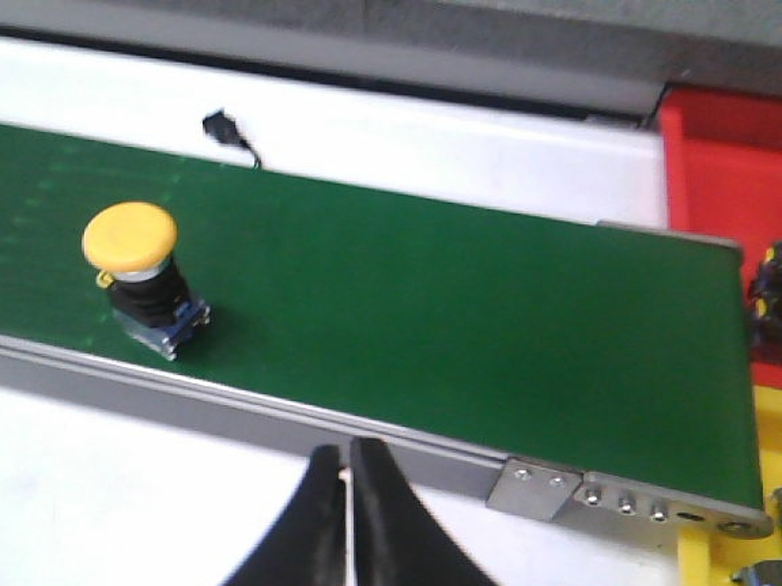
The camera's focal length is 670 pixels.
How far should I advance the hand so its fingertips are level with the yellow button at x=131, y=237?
0.162 m
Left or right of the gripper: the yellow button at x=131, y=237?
Left
